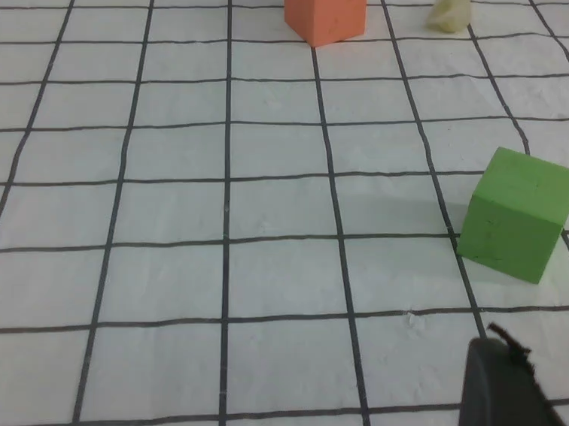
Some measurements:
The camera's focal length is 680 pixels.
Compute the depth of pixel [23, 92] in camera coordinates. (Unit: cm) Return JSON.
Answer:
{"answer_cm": 39.9}
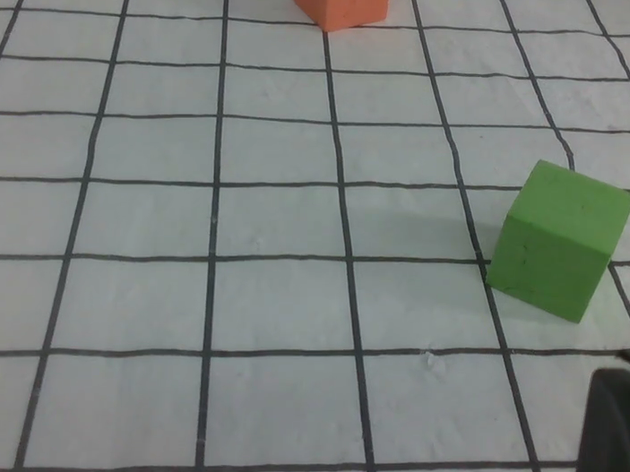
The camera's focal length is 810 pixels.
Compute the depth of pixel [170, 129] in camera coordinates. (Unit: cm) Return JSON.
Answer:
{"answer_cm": 36.8}
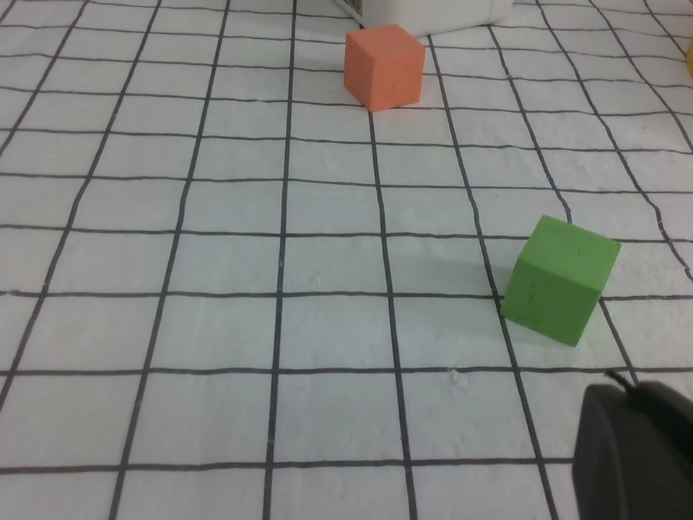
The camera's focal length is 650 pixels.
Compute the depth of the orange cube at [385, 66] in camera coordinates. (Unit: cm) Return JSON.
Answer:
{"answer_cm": 41.1}
